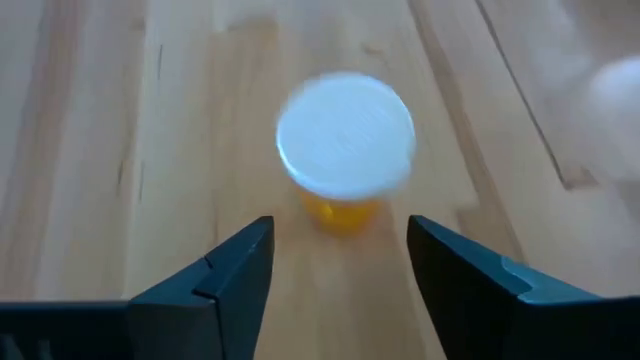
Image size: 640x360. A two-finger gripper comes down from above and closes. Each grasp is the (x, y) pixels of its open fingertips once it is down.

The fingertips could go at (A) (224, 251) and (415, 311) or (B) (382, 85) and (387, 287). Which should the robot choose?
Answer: B

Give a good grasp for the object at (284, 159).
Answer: [[260, 169], [430, 173]]

